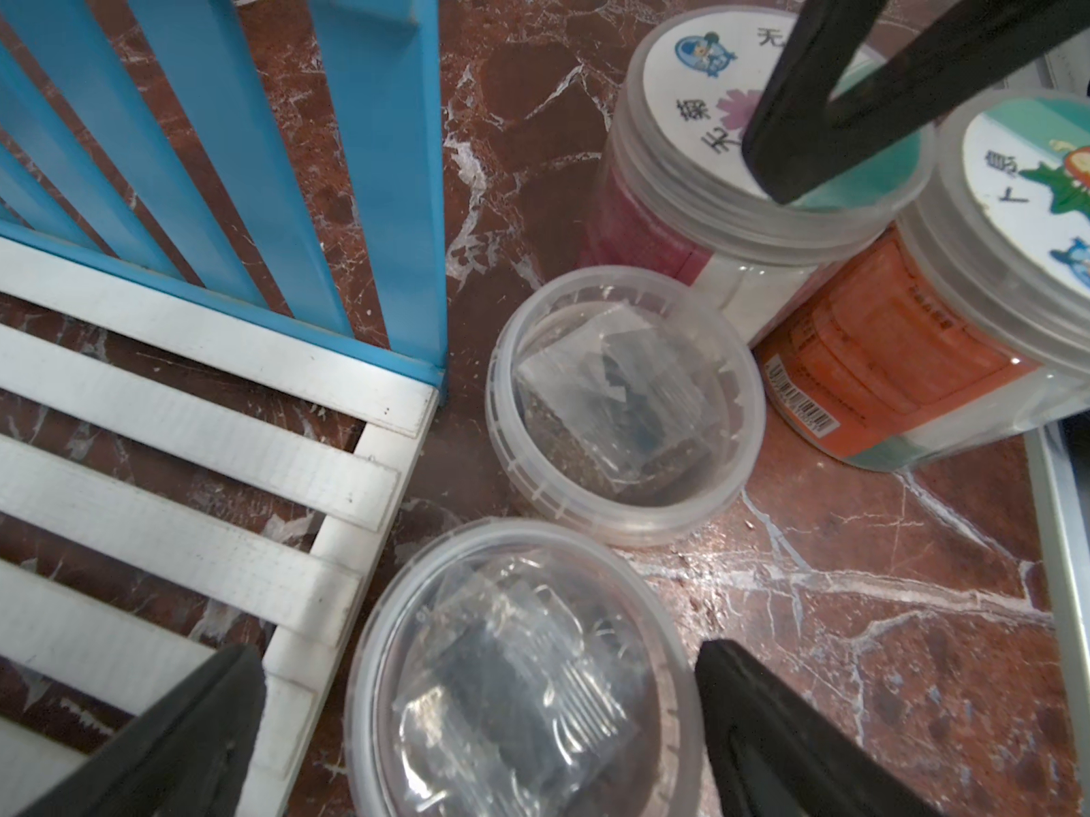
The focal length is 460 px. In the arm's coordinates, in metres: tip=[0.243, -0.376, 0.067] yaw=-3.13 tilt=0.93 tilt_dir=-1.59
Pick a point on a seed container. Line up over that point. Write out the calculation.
Seed container: pixel (524, 678)
Going straight down, the gripper lands at: (477, 665)
Gap right in the picture ≈ 0.010 m
Gap up in the picture ≈ -0.002 m
Picture right, in the arm's axes = (cos(yaw), sin(yaw)) = (cos(-3.13), sin(-3.13)) = (-1.000, -0.012)
Picture up, in the arm's axes = (-sin(yaw), cos(yaw)) = (0.012, -1.000)
Move = gap right × picture right + gap up × picture up = 0.010 × (-1.000, -0.012) + (-0.002) × (0.012, -1.000) = (-0.010, 0.002) m
New position = tip + move = (0.243, -0.376) + (-0.010, 0.002) = (0.233, -0.374) m
Length of the move = √((-0.010)² + 0.002²) = 0.010 m
Lined up to begin with (within 0.02 m)? 0.010 < 0.02, so yes
